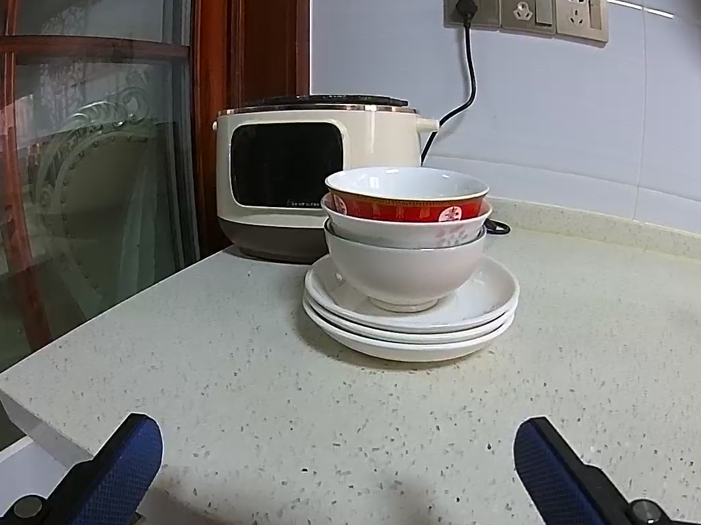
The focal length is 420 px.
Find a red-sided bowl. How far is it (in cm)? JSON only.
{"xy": [373, 199], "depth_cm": 24.5}
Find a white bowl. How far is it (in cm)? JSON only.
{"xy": [399, 279], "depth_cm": 25.8}
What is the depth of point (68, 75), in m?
0.392
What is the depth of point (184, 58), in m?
0.545
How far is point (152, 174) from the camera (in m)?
0.599
